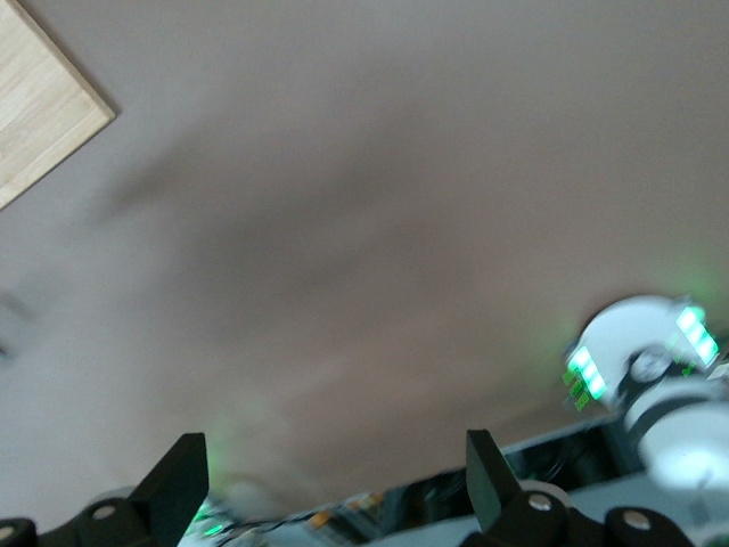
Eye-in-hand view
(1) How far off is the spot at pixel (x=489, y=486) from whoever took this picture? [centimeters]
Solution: 11.9 centimeters
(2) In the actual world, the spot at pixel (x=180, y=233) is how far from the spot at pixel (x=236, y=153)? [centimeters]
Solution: 15.7 centimeters
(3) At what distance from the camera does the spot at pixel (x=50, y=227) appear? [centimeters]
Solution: 64.7 centimeters
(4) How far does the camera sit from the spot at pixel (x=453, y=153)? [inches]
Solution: 21.4 inches
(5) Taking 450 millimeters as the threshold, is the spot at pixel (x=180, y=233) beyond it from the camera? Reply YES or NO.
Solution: YES
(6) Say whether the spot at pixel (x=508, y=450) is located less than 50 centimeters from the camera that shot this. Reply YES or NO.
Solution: NO
